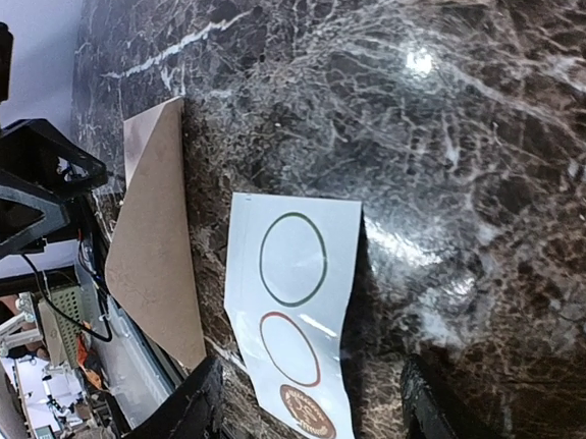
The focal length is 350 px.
Q: Which of the round brown seal sticker near (x=304, y=408) or the small white card near (x=293, y=245) has the larger y coordinate if y increases downward in the image? Answer in JSON.
A: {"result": "the round brown seal sticker"}
Q: Reading the photo as a north-up map, which of the small white card near (x=293, y=245) or the round brown seal sticker near (x=304, y=408) would you reach first when walking in from its northern edge? Answer in JSON.
A: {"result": "the small white card"}
